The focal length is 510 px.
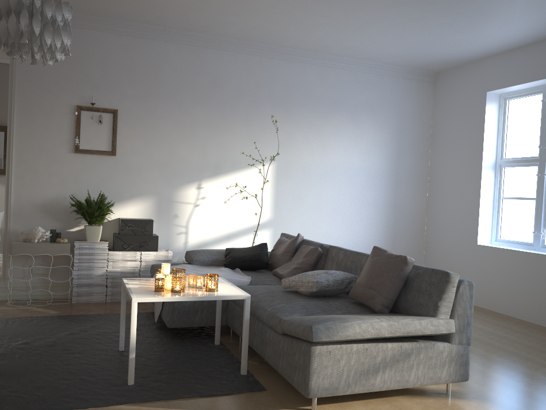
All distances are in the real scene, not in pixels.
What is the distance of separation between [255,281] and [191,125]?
209 centimetres

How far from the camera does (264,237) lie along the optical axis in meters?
5.82

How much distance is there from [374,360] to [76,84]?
3.94 meters

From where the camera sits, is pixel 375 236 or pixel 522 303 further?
pixel 375 236

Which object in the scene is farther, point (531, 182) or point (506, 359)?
point (531, 182)

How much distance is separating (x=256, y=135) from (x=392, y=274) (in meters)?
3.02

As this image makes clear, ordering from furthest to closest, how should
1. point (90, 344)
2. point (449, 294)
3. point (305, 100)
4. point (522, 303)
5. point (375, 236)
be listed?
point (375, 236) → point (305, 100) → point (522, 303) → point (90, 344) → point (449, 294)

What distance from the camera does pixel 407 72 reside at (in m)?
6.37

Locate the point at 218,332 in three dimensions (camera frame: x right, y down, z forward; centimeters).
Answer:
(-40, 94, 377)

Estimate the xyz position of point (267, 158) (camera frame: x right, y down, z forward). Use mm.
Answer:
(-59, -532, 5795)

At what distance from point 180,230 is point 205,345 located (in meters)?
1.96

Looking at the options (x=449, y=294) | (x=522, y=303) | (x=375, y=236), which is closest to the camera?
(x=449, y=294)

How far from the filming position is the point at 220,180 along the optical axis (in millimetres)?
5609

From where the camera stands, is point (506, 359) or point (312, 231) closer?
point (506, 359)

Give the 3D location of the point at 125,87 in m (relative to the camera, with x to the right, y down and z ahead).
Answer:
(-1.50, -1.20, 5.22)

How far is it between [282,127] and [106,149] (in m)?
1.94

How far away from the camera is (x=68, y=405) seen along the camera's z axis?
2.60 m

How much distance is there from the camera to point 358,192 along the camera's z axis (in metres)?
6.24

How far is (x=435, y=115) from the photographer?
21.4 feet

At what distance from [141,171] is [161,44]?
1347mm

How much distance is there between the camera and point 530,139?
544cm

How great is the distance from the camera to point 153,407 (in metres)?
2.65

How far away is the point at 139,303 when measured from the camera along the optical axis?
502 cm
